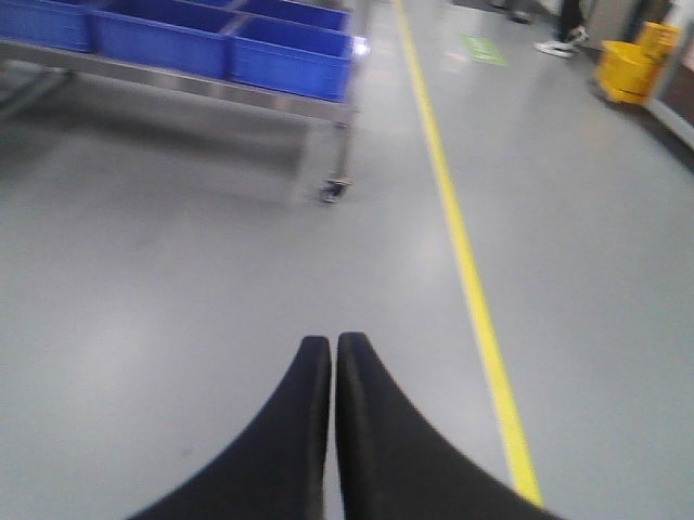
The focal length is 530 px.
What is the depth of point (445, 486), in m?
0.065
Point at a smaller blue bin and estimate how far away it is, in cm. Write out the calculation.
Pixel: (285, 56)
Endpoints: (233, 46), (349, 69)
Apparent span = √((349 − 233)² + (69 − 46)²) = 118 px
Actual span ≈ 41.1 cm
Depth = focal length × actual span / apparent span = 530 × 41.1 / 118 = 184.6 cm
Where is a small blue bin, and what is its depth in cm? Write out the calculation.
Pixel: (159, 33)
Endpoints: (93, 19), (228, 45)
Apparent span = √((228 − 93)² + (45 − 19)²) = 137 px
Actual span ≈ 46.7 cm
Depth = focal length × actual span / apparent span = 530 × 46.7 / 137 = 180.7 cm
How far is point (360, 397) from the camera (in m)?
0.090
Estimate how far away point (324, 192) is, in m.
2.057
